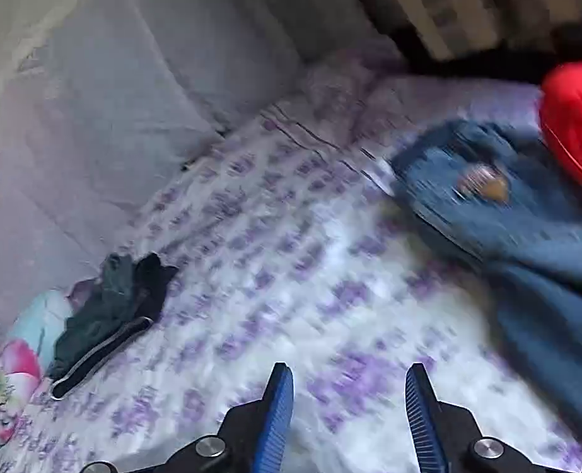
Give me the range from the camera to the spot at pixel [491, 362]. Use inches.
6.5 inches.
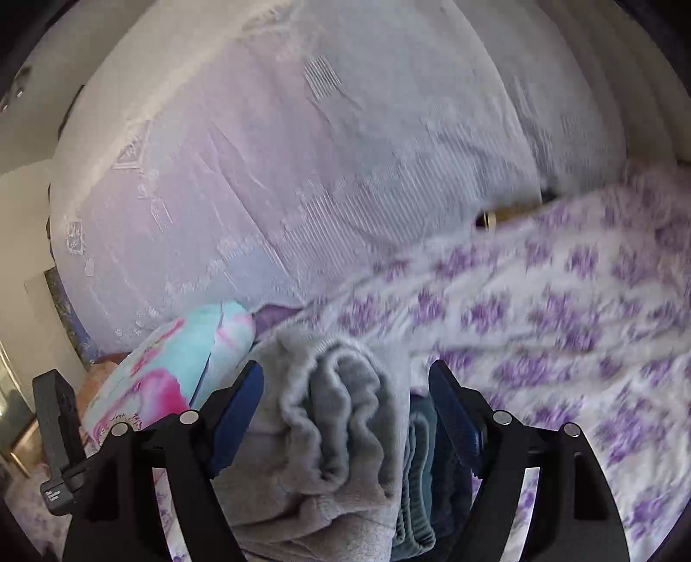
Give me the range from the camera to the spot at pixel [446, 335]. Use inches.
11.3 inches.
